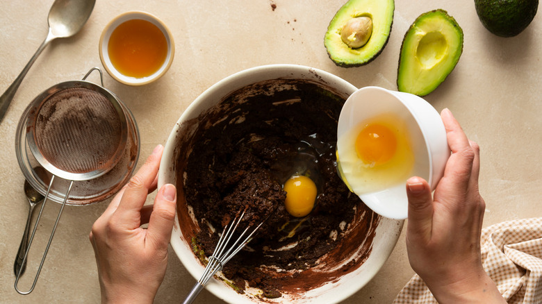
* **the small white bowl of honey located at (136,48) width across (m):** 0.084
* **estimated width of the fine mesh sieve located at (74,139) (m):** 0.119
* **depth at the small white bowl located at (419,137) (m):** 0.534
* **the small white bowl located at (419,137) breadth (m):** 0.124
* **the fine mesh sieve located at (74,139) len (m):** 0.265
